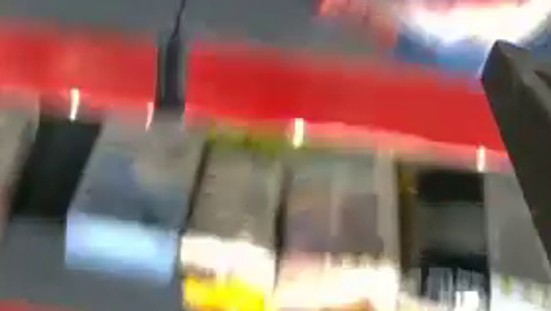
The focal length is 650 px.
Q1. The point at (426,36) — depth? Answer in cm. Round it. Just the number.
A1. 30

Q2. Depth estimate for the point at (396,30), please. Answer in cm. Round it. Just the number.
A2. 30

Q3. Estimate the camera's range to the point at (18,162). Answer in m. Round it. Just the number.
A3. 0.72

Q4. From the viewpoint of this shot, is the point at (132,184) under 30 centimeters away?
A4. no

